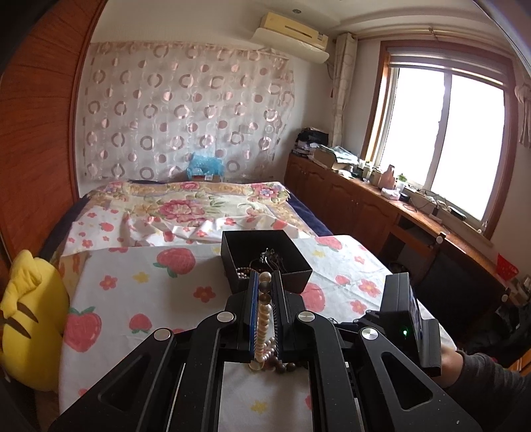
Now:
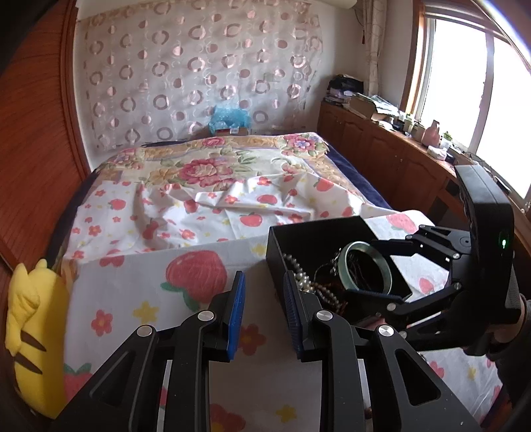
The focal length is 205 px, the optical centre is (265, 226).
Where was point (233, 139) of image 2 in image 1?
[206, 184]
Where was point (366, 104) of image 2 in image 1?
[327, 155]
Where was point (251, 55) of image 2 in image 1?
[229, 107]
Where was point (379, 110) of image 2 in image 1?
[339, 160]
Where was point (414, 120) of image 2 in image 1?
[373, 166]
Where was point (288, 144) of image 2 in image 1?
[254, 192]
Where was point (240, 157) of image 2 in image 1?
[211, 200]
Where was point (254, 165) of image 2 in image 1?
[222, 208]
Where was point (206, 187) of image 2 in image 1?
[182, 223]
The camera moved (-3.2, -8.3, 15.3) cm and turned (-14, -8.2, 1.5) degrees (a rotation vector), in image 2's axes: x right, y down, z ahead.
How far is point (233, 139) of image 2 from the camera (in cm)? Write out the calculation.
In image 1: (206, 184)
Lens distortion: too large to triangulate
Estimated depth ≈ 120.4 cm
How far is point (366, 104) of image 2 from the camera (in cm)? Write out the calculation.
In image 1: (327, 155)
Lens distortion: too large to triangulate
Estimated depth ≈ 132.7 cm
